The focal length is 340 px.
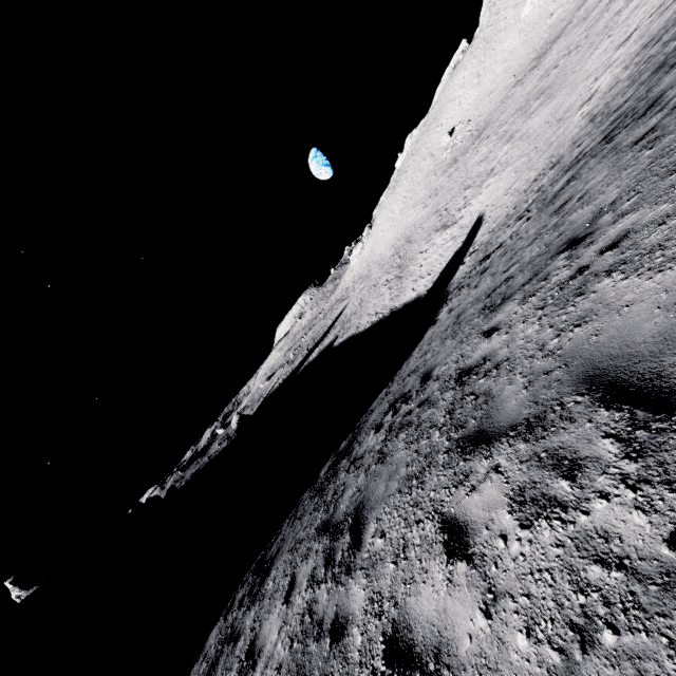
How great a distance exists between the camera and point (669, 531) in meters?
1.78

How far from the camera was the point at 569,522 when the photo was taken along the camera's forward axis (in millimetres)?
2287

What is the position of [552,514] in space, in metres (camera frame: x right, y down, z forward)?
(1.55, 1.27, 2.43)

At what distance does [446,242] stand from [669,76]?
2891 cm

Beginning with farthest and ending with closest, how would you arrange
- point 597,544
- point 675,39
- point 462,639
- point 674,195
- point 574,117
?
point 574,117
point 675,39
point 674,195
point 462,639
point 597,544

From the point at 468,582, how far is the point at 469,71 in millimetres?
79929

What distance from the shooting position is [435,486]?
4.00 metres

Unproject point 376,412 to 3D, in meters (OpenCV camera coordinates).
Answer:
(1.33, 2.57, 11.69)

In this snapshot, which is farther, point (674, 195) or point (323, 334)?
point (323, 334)

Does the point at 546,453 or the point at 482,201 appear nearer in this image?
the point at 546,453

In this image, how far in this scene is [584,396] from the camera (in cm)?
289

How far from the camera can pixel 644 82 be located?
10008 mm

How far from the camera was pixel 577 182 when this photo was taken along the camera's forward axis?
9.09 metres

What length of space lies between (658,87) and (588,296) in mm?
8338

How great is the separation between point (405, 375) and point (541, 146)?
21889 millimetres

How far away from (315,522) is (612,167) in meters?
9.76

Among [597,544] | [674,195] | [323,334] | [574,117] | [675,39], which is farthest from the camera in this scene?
[323,334]

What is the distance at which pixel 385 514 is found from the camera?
183 inches

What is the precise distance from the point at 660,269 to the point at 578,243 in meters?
2.56

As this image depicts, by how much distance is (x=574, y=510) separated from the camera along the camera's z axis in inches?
91.0

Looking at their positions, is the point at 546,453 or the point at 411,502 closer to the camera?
the point at 546,453

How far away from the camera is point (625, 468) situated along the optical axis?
219 centimetres

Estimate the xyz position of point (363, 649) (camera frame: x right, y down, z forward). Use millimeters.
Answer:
(252, 3034, 3297)
